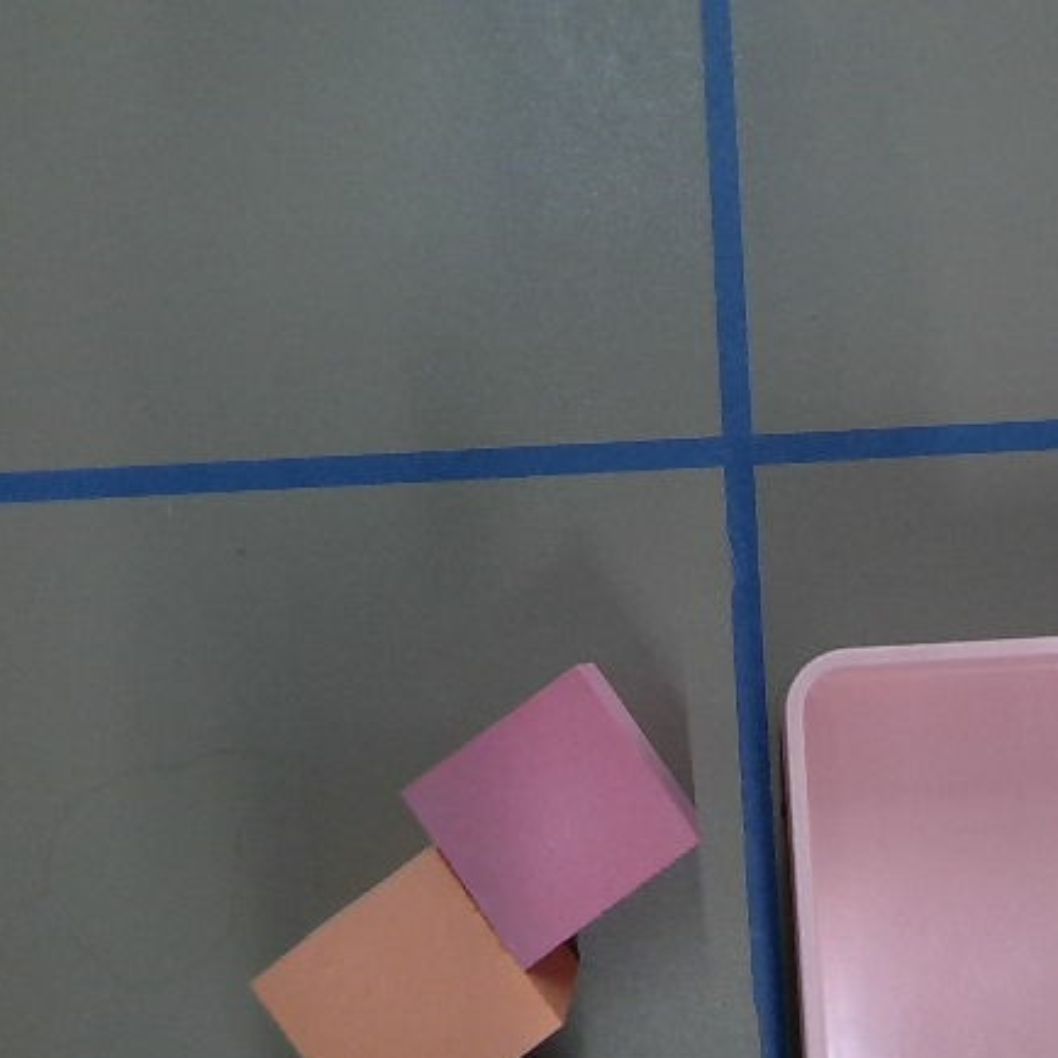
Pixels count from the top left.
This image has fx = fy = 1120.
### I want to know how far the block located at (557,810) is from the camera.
12.2 in.

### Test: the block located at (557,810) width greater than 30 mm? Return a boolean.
True

